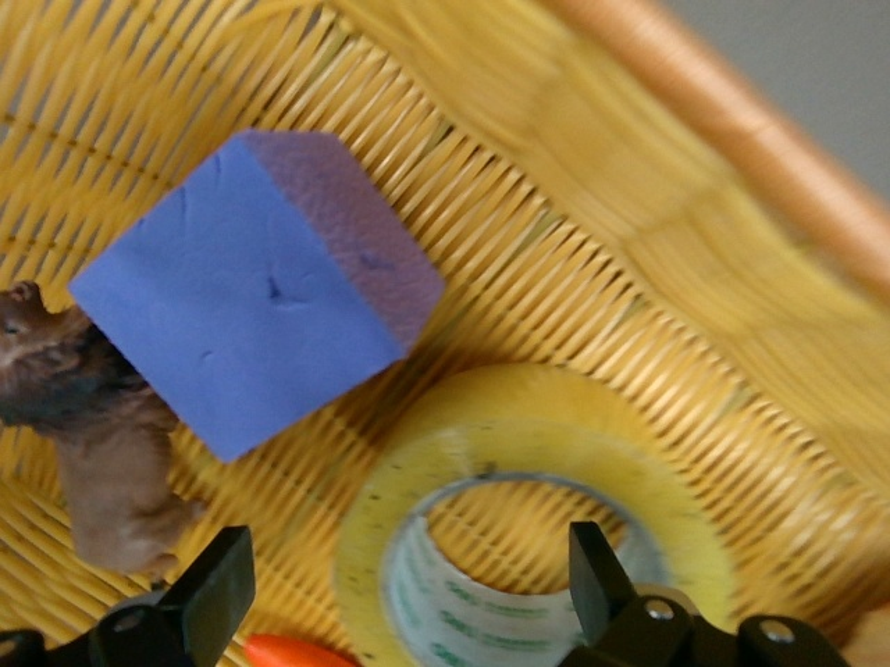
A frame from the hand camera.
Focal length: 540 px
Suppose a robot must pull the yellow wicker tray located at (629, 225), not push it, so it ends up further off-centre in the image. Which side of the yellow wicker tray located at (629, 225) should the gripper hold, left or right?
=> right
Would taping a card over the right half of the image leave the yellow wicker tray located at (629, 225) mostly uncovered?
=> no
